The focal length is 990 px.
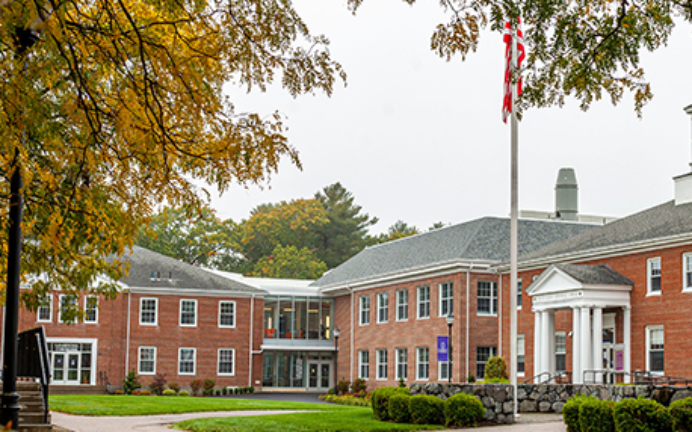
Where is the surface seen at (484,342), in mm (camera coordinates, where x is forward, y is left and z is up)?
(46381, -6538, -5964)

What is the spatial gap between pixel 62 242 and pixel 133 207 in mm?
995

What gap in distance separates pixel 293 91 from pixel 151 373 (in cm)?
4996

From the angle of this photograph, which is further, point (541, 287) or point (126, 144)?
point (541, 287)

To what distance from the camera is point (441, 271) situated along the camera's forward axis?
48.3 metres

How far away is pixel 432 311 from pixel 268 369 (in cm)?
1737

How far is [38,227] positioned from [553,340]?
107 feet

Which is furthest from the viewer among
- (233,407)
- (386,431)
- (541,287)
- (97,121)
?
(541,287)

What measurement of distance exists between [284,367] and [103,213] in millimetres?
54596

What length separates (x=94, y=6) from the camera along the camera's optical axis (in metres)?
9.40

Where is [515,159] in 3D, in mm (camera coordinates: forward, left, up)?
(25882, -4477, 1491)

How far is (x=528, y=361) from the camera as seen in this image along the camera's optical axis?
145ft

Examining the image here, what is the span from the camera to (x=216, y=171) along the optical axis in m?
8.56

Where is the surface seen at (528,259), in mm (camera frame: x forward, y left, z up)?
(45311, -8419, -1989)

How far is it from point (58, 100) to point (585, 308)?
31.4m

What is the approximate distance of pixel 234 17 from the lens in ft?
28.5

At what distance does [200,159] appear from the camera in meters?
8.41

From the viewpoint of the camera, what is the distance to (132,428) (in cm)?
2350

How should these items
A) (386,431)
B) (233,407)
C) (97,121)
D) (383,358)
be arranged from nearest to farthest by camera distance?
(97,121), (386,431), (233,407), (383,358)

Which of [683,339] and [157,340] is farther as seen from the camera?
[157,340]

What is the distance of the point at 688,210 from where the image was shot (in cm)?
3816

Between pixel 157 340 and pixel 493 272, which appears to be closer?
pixel 493 272

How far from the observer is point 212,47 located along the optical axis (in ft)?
28.5
